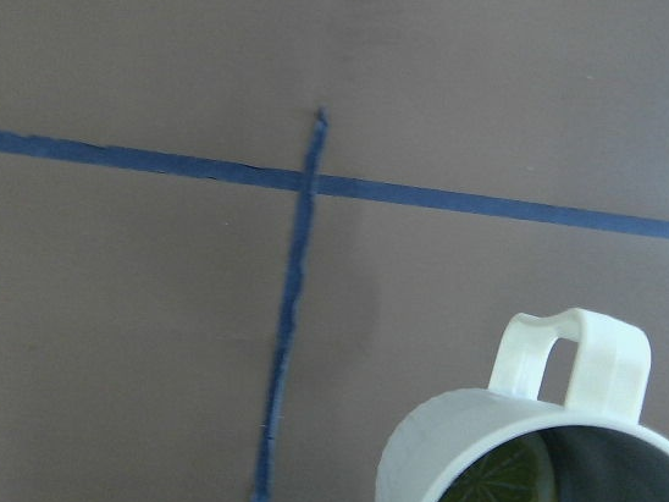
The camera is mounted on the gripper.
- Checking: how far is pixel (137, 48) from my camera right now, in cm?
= 27.1
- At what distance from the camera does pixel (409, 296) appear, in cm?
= 30.6
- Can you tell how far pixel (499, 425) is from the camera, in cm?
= 16.6
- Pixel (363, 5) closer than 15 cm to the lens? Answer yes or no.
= No.
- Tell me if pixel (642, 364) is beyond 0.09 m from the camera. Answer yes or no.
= Yes.
